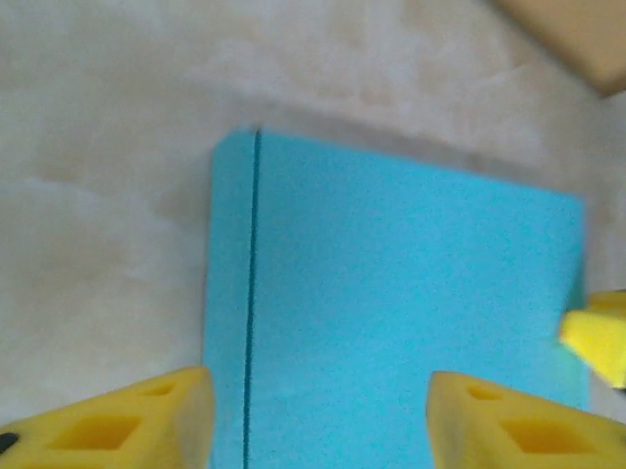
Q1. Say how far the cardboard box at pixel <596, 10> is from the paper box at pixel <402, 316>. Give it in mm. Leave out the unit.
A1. 216

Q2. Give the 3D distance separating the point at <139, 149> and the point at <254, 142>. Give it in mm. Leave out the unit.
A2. 40

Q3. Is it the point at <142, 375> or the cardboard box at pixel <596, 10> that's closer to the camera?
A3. point at <142, 375>

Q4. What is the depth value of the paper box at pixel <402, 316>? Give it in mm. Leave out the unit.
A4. 163

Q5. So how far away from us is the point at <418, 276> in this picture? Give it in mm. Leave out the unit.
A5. 169

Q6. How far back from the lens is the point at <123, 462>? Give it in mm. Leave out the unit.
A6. 58

